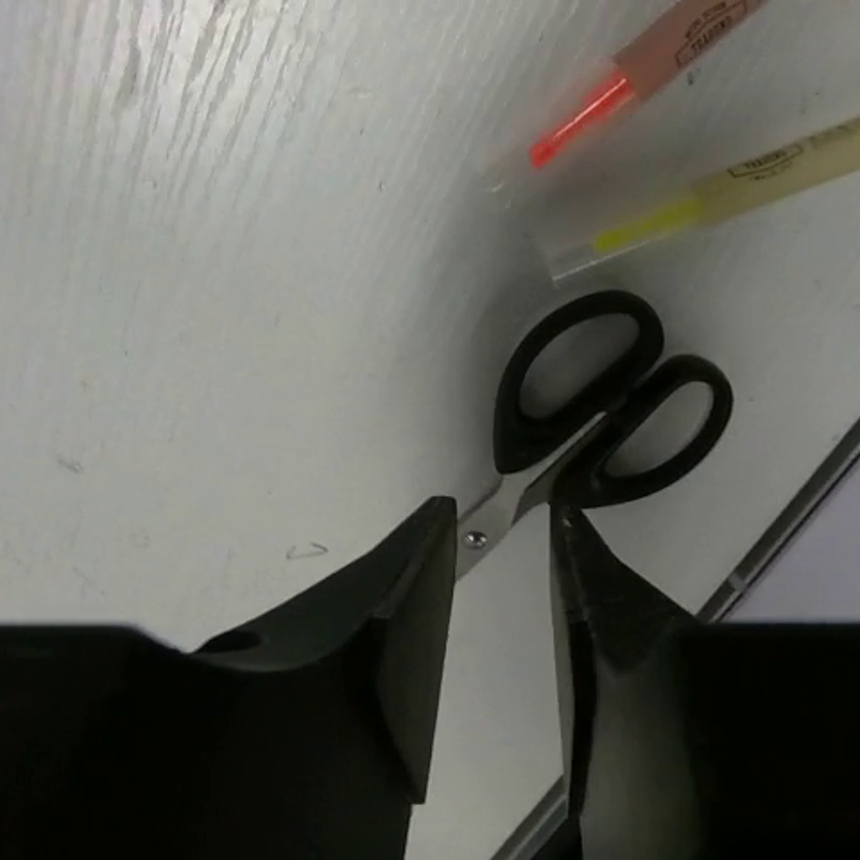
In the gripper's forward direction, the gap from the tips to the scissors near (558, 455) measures 4 cm.
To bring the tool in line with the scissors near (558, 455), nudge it right.
